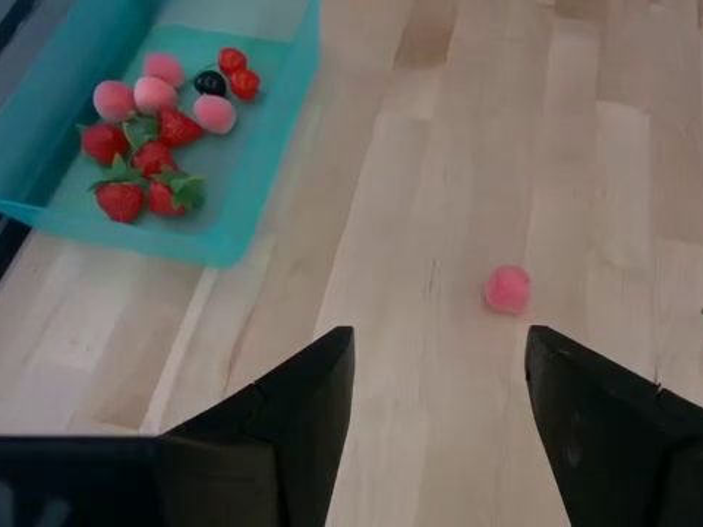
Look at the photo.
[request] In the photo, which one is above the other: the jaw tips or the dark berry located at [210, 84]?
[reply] In the photo, the dark berry located at [210, 84] is above the jaw tips.
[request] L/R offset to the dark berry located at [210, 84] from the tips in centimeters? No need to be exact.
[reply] That's 17 cm to the left.
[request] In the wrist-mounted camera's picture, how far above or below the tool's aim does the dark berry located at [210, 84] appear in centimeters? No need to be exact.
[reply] Moving 7 cm up aligns it.
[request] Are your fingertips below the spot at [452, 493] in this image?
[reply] No.
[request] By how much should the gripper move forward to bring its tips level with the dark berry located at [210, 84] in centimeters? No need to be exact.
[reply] Roughly 34 cm.
